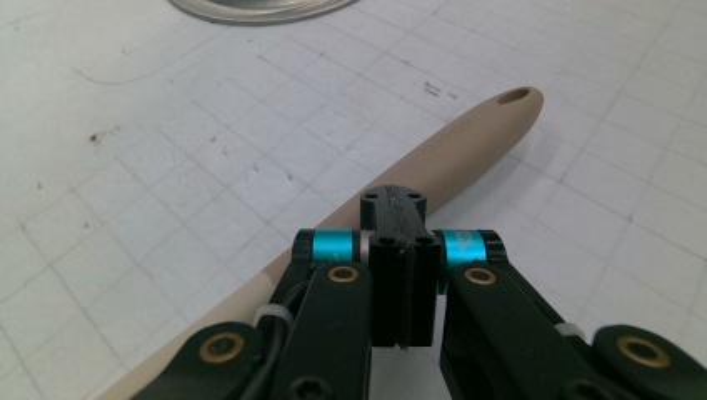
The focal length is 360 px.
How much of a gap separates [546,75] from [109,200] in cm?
18.8

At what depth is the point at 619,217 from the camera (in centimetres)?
12.3

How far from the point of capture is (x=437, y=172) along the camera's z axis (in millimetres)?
107

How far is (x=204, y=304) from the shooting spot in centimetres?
11.4

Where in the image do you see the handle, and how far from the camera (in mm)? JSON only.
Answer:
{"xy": [466, 139], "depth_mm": 115}

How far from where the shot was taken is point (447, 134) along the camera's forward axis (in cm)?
12.0

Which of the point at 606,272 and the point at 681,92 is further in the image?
the point at 681,92

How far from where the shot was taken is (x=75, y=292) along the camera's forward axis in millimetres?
119

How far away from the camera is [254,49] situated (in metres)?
0.180

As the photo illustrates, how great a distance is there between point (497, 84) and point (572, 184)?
0.056 metres

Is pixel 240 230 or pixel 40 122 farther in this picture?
pixel 40 122

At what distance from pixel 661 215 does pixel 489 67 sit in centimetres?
8.9

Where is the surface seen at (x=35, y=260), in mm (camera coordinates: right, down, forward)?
(-111, 21, 125)

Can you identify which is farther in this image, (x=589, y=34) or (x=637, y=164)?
(x=589, y=34)

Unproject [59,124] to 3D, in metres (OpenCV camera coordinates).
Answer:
(-0.131, -0.034, 0.160)

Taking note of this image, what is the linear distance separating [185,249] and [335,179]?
0.058 m

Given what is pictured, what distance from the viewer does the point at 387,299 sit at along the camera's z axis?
0.241 ft

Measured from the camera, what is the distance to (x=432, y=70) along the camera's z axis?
0.165 metres
